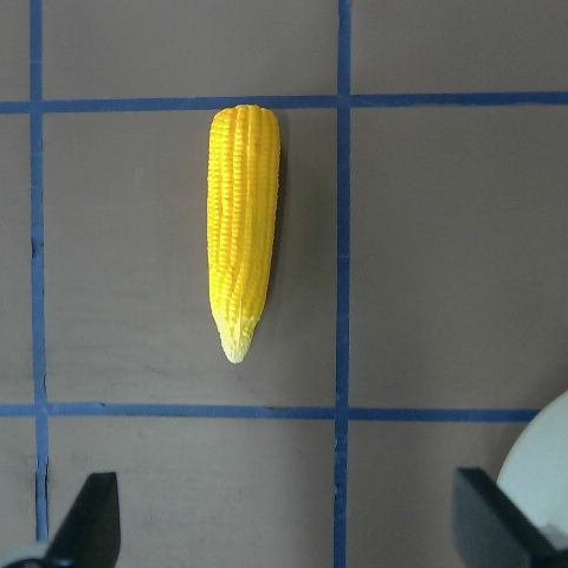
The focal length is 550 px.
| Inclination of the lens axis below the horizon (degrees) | 87 |
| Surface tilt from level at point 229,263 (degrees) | 10 |
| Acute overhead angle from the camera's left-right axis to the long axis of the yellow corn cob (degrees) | 90 |
